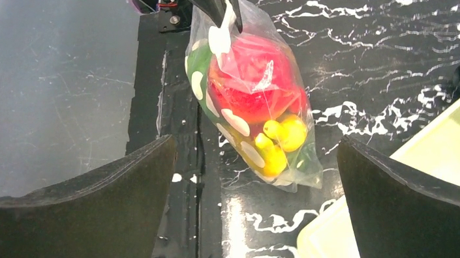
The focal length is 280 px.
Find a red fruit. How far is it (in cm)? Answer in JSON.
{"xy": [254, 88], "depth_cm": 20.7}
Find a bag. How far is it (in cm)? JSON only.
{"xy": [242, 71], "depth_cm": 20.6}
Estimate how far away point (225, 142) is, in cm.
43.7
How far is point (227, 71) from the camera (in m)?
0.205
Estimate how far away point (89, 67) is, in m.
0.535
